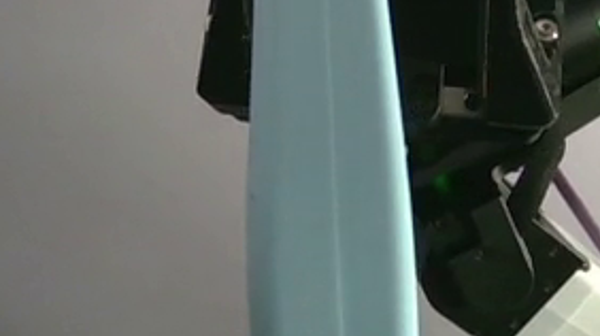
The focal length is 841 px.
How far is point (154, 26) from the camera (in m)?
0.749
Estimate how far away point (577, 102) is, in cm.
34.5
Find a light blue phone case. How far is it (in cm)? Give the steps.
Pixel: (329, 120)
Edges: (248, 98), (398, 90)
Size in pixels = √((398 − 248)² + (98 − 90)²) = 150 px
True size ≈ 1.4 cm
Depth = focal length × true size ÷ size in pixels = 841 × 1.4 ÷ 150 = 7.8 cm
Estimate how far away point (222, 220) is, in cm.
77.0
